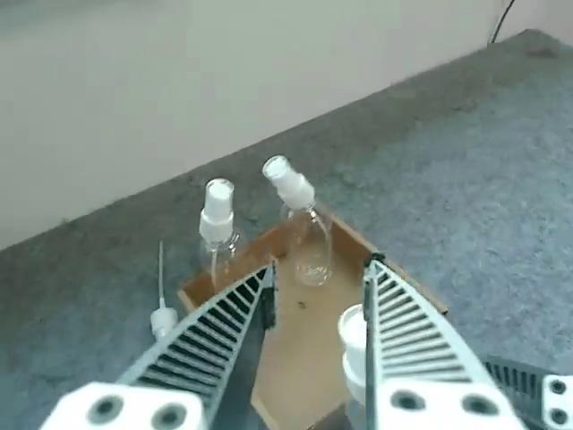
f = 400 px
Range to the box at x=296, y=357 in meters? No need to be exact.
I'd say 0.33 m.
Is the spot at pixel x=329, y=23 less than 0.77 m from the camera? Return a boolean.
True
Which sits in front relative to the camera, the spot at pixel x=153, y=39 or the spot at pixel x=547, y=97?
The closer one is the spot at pixel x=153, y=39.
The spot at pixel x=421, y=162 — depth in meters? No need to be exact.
The camera is 0.47 m from the spot at pixel x=421, y=162.
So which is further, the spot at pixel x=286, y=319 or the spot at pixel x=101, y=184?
The spot at pixel x=101, y=184, it's more distant.
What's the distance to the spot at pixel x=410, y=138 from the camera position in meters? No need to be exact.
About 0.50 m.
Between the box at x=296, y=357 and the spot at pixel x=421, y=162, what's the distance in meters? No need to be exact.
Approximately 0.27 m.
